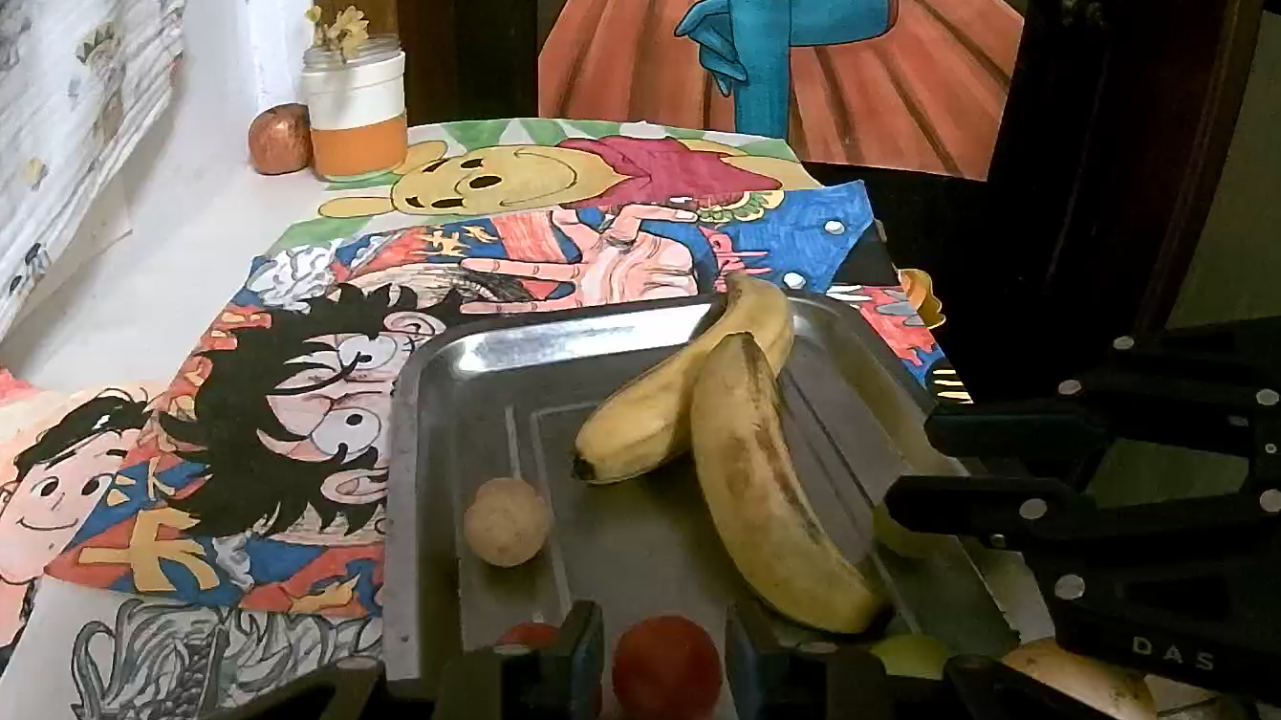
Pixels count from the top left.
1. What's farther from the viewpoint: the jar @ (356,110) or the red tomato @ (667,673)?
jar
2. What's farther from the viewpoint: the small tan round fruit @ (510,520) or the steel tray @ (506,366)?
steel tray
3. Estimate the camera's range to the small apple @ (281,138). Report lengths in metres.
0.48
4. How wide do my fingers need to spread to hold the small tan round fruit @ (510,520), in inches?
1
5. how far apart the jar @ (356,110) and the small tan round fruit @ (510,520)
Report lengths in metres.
0.41
